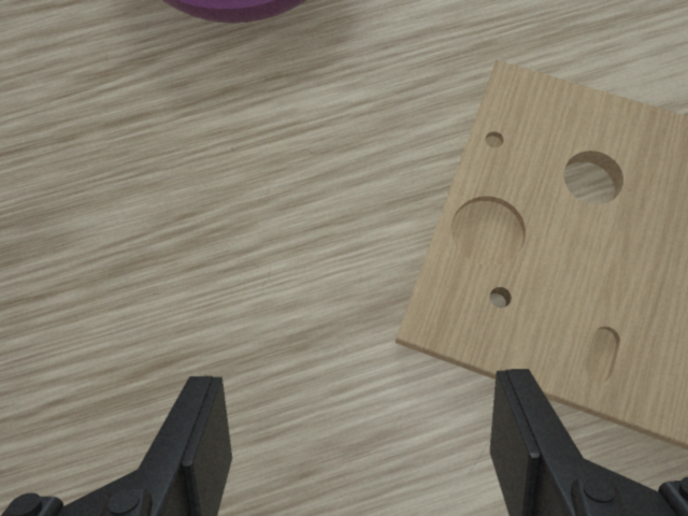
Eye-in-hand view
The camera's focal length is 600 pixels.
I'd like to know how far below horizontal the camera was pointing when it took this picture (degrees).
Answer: 72
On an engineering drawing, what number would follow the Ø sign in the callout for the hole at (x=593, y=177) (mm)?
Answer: 25
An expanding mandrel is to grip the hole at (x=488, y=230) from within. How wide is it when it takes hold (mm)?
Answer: 30
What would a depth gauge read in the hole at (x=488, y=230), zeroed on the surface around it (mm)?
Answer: 5
